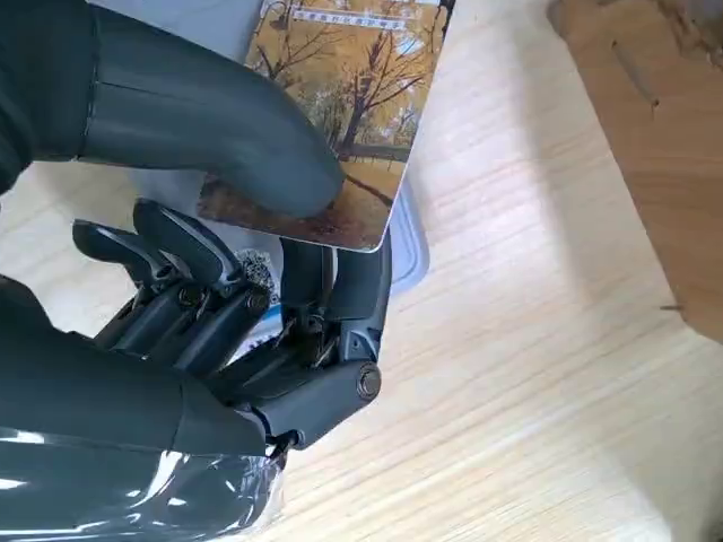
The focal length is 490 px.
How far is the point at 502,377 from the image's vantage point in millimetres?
226

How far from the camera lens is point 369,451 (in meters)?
0.224

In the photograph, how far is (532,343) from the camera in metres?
0.224

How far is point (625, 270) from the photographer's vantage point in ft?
0.727

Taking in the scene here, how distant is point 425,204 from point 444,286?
0.036 metres

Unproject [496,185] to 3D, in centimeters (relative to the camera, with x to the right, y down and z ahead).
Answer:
(5.4, -3.4, 20.0)

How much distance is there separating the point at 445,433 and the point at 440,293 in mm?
70

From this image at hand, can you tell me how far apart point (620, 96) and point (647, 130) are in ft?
0.051

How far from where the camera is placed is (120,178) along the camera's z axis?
17.8 centimetres

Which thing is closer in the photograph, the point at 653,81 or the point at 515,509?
the point at 653,81

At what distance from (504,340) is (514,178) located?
0.233 feet

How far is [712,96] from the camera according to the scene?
0.473 feet

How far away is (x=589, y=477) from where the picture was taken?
0.253 meters

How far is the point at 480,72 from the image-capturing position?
7.35 inches

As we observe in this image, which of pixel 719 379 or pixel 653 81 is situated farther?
pixel 719 379

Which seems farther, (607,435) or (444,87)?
(607,435)

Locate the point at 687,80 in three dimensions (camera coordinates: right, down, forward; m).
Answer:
(0.096, -0.056, 0.150)
